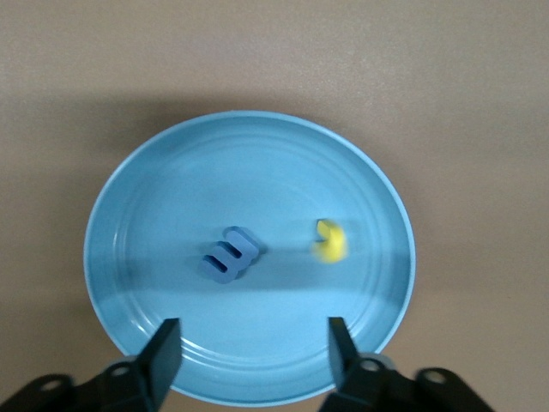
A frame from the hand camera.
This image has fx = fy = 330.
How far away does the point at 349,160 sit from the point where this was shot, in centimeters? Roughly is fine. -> about 19 cm
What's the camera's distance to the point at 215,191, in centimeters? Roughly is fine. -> about 20 cm
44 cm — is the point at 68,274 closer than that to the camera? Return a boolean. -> true
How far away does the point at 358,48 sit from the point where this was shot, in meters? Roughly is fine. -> about 0.18 m
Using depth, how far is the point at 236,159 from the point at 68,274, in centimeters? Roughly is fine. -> about 14 cm
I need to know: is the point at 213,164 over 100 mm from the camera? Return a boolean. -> true
